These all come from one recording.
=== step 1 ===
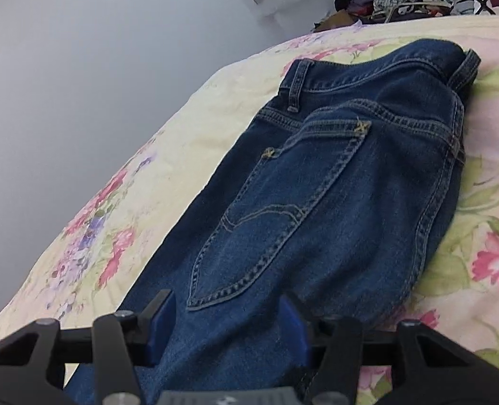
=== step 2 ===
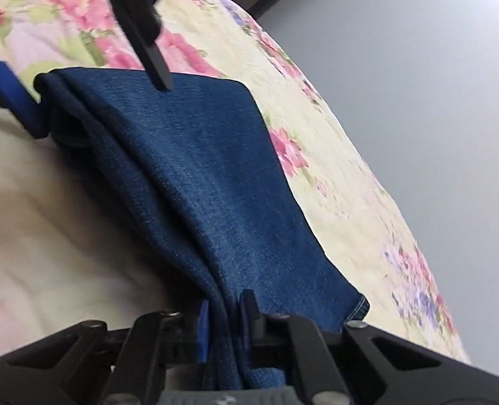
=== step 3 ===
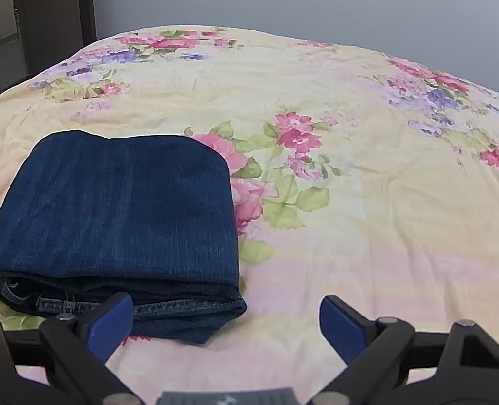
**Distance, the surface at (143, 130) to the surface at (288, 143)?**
Going straight from the surface at (143, 130) to the surface at (288, 143) covers 24.0 cm.

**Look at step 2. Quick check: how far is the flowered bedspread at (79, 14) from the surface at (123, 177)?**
The distance separating the flowered bedspread at (79, 14) and the surface at (123, 177) is roughly 26.2 cm.

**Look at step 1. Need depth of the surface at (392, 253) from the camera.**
The distance between the lens and the surface at (392, 253) is 19.0 cm.

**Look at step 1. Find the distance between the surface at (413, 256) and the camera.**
From where the picture was taken, the surface at (413, 256) is about 18.3 cm away.

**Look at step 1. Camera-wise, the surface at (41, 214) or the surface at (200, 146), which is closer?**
Of the surface at (41, 214) and the surface at (200, 146), the one in front from the camera's view is the surface at (200, 146).

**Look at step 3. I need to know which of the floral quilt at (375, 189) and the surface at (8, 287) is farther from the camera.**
Looking at the floral quilt at (375, 189) and the surface at (8, 287), the one further back is the floral quilt at (375, 189).

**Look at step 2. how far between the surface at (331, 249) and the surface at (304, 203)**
The surface at (304, 203) lies at a distance from the surface at (331, 249) of about 6.6 cm.

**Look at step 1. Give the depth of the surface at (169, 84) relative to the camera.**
The distance from the camera to the surface at (169, 84) is 194.8 cm.

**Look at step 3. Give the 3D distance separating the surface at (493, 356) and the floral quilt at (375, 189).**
A string stretched from the surface at (493, 356) to the floral quilt at (375, 189) would measure 44.7 cm.

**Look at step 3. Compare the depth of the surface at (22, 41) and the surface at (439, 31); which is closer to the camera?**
The nearer to the camera, of the surface at (22, 41) and the surface at (439, 31), is the surface at (439, 31).

